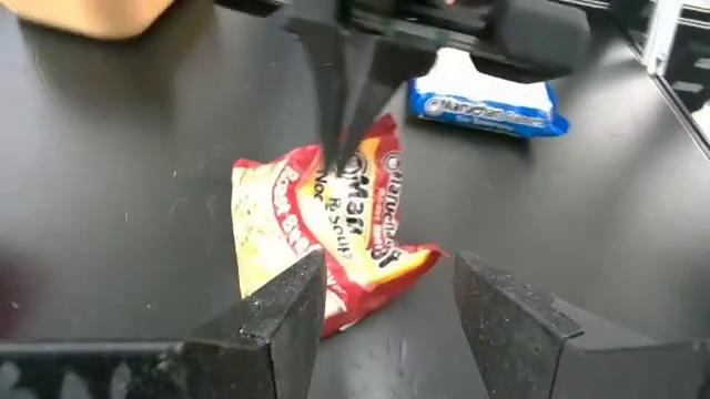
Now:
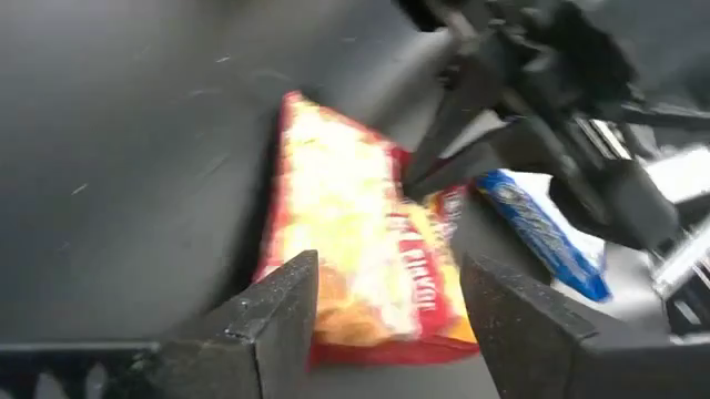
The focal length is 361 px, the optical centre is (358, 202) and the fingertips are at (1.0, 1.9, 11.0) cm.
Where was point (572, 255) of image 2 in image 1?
[520, 113]
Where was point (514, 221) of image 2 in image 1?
[457, 120]
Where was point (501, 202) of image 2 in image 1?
[437, 115]
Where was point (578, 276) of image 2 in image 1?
[534, 125]
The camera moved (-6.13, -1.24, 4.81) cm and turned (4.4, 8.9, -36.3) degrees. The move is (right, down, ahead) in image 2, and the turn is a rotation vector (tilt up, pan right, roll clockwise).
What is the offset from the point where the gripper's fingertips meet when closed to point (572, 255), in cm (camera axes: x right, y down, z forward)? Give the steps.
In image 1: (520, 113)
Lens distortion: small
With the camera's turn undone = (520, 113) rotated by (-4.4, -8.9, 36.3) degrees = (470, 233)
Shift in x = 470 - 572 = -102 px
Pixels from centre = 470 - 358 = 112 px
Depth = (focal length · move right - pixels from centre · move ahead) / shift = (361 · (-6.13) - 112 · 4.81) / (-102) = (-2212.93 - 538.72) / (-102) = -2751.65 / (-102) = 27.0 cm
Right of the camera ≈ 16.2 cm
Down from the camera ≈ 4.0 cm
Offset = (right, down, depth) - fingertips = (16.2, 4.0, 27.0) - (1.0, 1.9, 11.0) = (15.2, 2.1, 16.0) cm
Between the fingers? no
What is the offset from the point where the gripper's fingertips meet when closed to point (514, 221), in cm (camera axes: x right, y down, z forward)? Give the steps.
In image 1: (457, 120)
Lens distortion: small
With the camera's turn undone = (457, 120) rotated by (-4.4, -8.9, 36.3) degrees = (421, 204)
Shift in x = 421 - 514 = -93 px
Pixels from centre = 421 - 358 = 63 px
Depth = (focal length · move right - pixels from centre · move ahead) / shift = (361 · (-6.13) - 63 · 4.81) / (-93) = (-2212.93 - 303.03) / (-93) = -2515.96 / (-93) = 27.1 cm
Right of the camera = (x - centre x) · depth / focal length = (514 - 358) · 27.1 / 361 = 11.7 cm
Down from the camera = (y - centre y) · depth / focal length = (221 - 202) · 27.1 / 361 = 1.4 cm
Offset = (right, down, depth) - fingertips = (11.7, 1.4, 27.1) - (1.0, 1.9, 11.0) = (10.7, -0.5, 16.1) cm
Between the fingers? no
